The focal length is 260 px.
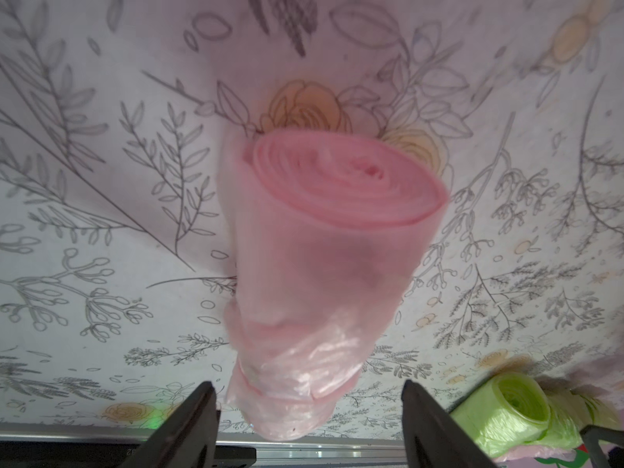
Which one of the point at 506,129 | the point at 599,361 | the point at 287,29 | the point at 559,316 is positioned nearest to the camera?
the point at 287,29

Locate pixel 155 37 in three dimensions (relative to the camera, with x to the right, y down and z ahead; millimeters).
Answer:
(-37, -44, 64)

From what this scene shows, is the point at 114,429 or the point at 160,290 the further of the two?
the point at 114,429

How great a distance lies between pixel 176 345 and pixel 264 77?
12.7cm

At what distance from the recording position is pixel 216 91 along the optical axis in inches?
2.87

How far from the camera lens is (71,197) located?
0.270 feet

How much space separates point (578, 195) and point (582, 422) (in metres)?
0.352

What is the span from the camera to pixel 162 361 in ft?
0.463

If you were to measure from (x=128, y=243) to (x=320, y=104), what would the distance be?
0.266 ft

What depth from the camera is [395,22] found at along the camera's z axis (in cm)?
7.1

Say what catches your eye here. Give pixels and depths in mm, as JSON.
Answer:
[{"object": "mat", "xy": [70, 203], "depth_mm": 83}]

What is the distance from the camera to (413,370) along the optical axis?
0.213 m

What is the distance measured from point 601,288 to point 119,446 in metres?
0.371

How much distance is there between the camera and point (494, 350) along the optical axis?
0.220m

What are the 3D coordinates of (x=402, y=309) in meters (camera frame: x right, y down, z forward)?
(0.054, 0.042, 0.154)

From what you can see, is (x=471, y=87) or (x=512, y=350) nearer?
(x=471, y=87)

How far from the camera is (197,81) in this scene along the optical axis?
2.79 inches

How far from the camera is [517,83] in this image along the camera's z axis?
0.286ft
